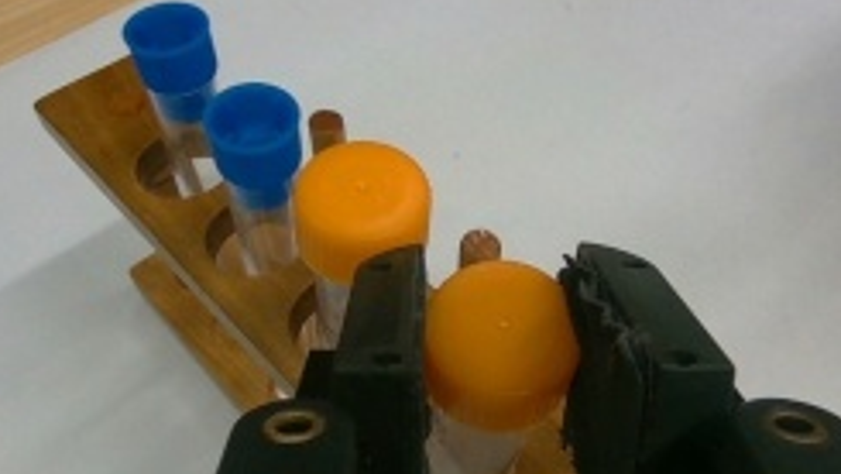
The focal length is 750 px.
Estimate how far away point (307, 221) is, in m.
0.10
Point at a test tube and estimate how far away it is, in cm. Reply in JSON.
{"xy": [169, 29], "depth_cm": 14.4}
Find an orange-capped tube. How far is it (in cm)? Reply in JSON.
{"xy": [362, 190], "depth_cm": 9.8}
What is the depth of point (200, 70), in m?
0.14
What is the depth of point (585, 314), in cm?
8.5
